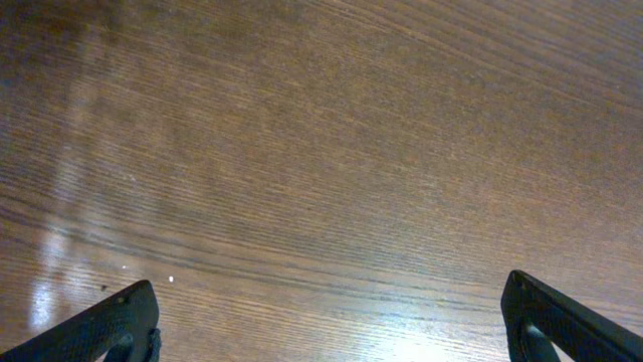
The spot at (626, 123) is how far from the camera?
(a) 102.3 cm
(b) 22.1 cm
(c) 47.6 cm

b

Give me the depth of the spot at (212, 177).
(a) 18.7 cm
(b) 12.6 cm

a

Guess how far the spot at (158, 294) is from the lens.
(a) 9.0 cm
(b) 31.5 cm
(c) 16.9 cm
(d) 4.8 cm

a

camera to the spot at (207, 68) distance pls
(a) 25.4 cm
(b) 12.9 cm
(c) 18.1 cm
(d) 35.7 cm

c

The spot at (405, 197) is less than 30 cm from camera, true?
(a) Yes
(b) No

a

